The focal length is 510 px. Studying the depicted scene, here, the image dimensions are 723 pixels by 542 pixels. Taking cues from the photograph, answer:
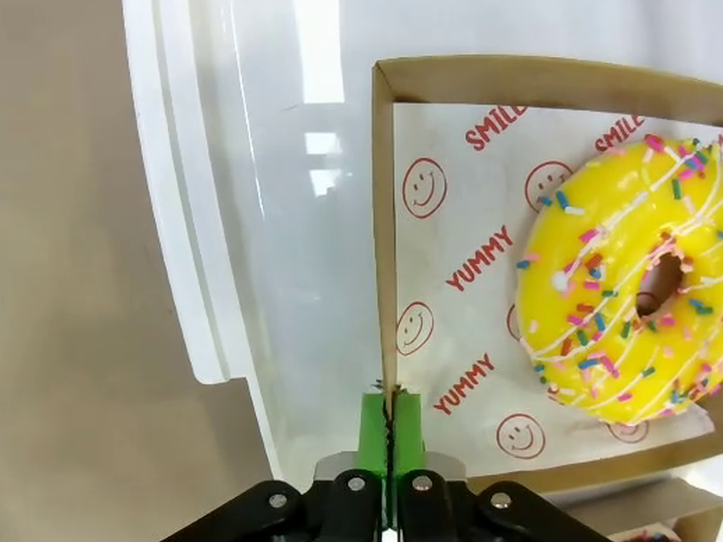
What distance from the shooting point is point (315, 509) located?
98mm

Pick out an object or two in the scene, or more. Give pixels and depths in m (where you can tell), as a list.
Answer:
- box (561, 83): 0.130 m
- yellow donut (645, 281)

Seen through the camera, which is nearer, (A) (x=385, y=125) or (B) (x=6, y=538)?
(A) (x=385, y=125)

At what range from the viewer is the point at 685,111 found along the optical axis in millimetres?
135

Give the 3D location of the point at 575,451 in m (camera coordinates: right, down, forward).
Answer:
(0.082, 0.069, 0.173)

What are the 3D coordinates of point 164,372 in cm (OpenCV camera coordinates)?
(-7.4, 3.8, 17.8)

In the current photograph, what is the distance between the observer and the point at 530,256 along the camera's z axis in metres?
0.14

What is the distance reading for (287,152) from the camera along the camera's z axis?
0.15m

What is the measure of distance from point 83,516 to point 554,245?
239 mm

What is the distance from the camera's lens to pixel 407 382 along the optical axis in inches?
6.62

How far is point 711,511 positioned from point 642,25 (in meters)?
0.20

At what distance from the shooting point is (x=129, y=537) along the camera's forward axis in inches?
8.09

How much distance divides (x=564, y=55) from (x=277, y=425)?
15.4 centimetres

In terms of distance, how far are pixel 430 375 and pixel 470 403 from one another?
0.02 metres

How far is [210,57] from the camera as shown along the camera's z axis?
0.13 meters

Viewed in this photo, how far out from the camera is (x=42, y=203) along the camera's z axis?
15.9cm

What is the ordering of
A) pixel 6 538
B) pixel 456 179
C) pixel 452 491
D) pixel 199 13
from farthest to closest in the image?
pixel 6 538
pixel 456 179
pixel 199 13
pixel 452 491

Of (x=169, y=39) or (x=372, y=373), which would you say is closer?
(x=169, y=39)
